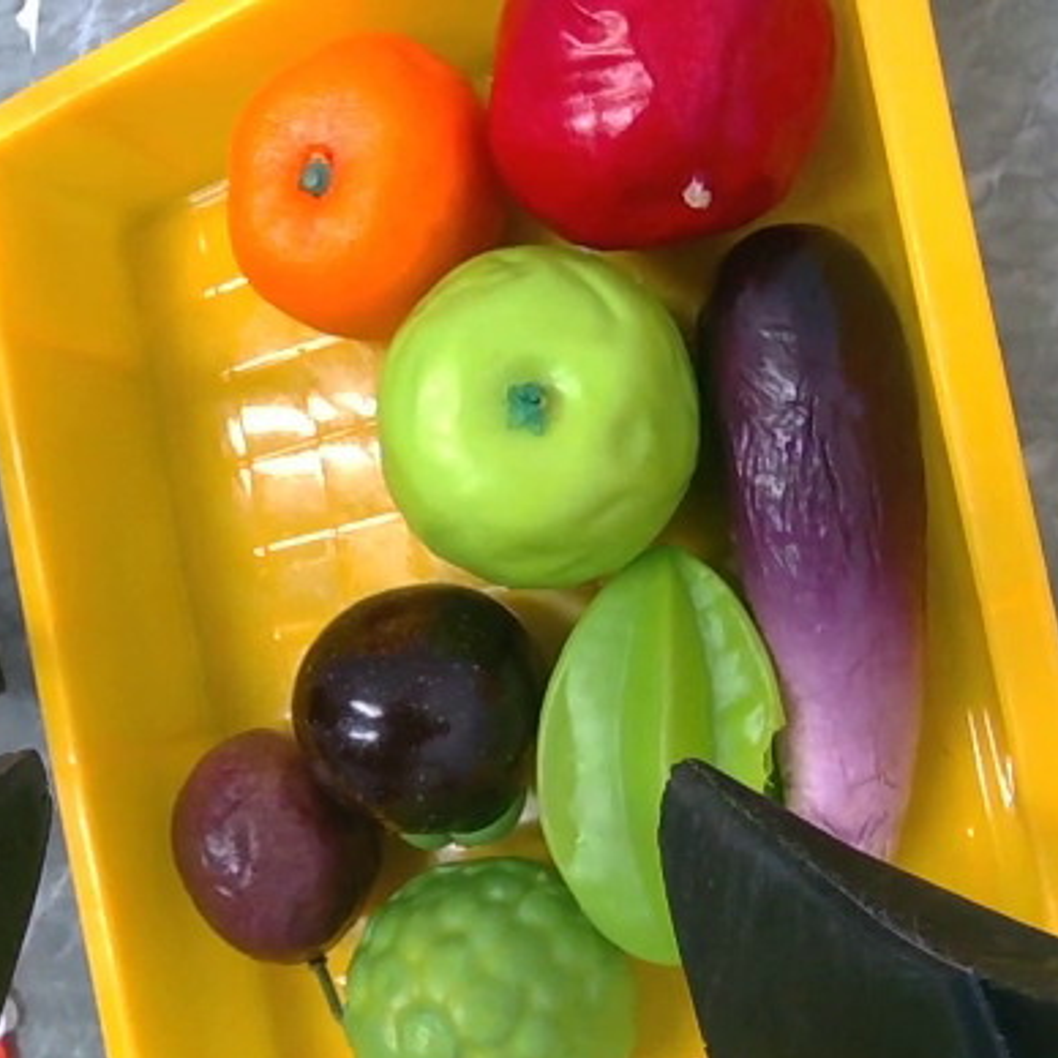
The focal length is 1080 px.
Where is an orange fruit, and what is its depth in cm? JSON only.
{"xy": [366, 189], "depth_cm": 25.6}
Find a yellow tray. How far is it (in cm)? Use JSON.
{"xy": [194, 503], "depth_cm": 34.6}
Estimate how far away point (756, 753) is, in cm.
23.7
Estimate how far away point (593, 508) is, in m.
0.228
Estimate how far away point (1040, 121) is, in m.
0.243
